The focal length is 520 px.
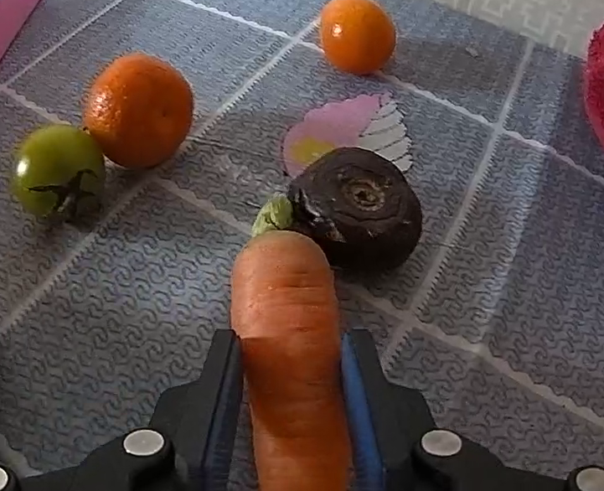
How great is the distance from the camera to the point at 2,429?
0.129 meters

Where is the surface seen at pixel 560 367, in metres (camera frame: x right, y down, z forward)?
(0.084, 0.041, 0.150)

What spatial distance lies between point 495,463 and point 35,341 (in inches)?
5.34

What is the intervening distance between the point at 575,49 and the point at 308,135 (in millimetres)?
179

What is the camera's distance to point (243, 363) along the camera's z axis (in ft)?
0.398

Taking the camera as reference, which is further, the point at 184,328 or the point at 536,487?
the point at 184,328

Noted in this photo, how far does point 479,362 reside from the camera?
0.150 meters

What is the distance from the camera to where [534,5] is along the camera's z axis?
0.807 feet

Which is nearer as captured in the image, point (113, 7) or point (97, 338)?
point (97, 338)

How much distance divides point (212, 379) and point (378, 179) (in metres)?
0.088

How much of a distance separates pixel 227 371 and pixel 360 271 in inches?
2.39

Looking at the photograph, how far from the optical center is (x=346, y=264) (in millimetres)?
152

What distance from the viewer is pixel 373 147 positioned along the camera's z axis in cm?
19.9

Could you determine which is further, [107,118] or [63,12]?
[63,12]

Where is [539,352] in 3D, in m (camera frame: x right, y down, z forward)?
(0.077, 0.036, 0.153)

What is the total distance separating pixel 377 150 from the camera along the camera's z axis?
19.8cm

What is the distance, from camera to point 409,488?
0.247 feet

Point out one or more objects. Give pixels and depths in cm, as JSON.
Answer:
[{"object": "carrot", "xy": [298, 402], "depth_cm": 11.5}, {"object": "cloth", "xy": [512, 293], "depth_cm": 16.4}]
